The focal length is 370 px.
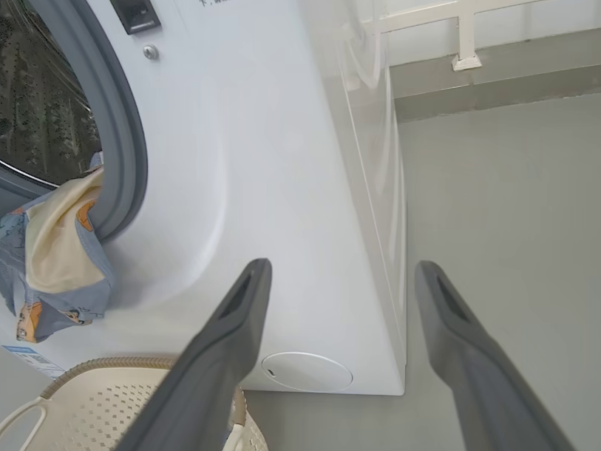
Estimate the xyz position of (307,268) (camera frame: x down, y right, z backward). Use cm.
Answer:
(3.5, 0.6, -29.2)

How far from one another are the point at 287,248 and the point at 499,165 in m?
0.612

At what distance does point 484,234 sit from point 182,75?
1.773 ft

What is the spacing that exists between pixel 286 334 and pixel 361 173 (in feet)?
0.638

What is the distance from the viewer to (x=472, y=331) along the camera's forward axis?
0.076 m

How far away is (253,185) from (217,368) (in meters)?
0.180

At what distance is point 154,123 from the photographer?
24.9 centimetres

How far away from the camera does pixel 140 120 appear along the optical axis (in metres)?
0.250

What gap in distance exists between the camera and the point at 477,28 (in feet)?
3.059

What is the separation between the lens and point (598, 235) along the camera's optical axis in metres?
0.514

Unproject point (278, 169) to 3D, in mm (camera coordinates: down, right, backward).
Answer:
(-35, -14, -230)

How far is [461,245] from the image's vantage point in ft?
1.929

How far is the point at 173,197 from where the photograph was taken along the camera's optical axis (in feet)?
0.969

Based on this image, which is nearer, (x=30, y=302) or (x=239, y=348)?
(x=239, y=348)

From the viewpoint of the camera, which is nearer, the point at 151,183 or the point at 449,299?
the point at 449,299

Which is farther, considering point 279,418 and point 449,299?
point 279,418

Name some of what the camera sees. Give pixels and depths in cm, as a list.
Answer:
- raised grey kerb (598, 49): 80.0 cm
- white railing (465, 4): 78.8 cm
- pale wall (600, 6): 83.5 cm

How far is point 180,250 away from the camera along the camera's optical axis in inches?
13.25
